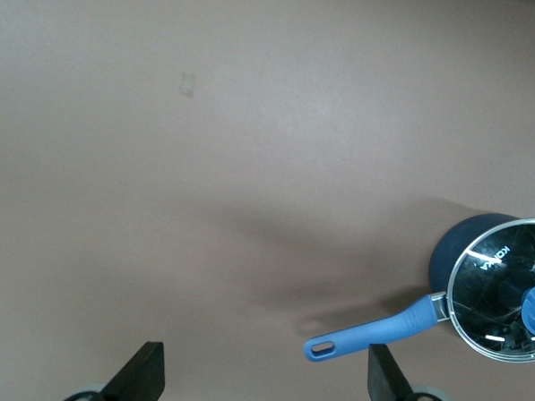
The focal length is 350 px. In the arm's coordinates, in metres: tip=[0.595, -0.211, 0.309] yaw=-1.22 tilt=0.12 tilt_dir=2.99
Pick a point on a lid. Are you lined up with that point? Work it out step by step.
Lid: at (521, 255)
Going straight down, the gripper lands at: (295, 219)
Offset right in the image ≈ 0.249 m
Offset up in the image ≈ -0.024 m
Image right, in the arm's axes = (cos(yaw), sin(yaw)) = (cos(-1.22), sin(-1.22)) = (0.344, -0.939)
Image up, in the arm's axes = (-sin(yaw), cos(yaw)) = (0.939, 0.344)
Move = offset right × image right + offset up × image up = 0.249 × (0.344, -0.939) + (-0.024) × (0.939, 0.344) = (0.063, -0.242) m
New position = tip + move = (0.595, -0.211) + (0.063, -0.242) = (0.658, -0.453) m
Distance to move = √(0.063² + (-0.242)²) = 0.250 m
Lined up (within 0.02 m)? 0.250 ≥ 0.02, so no
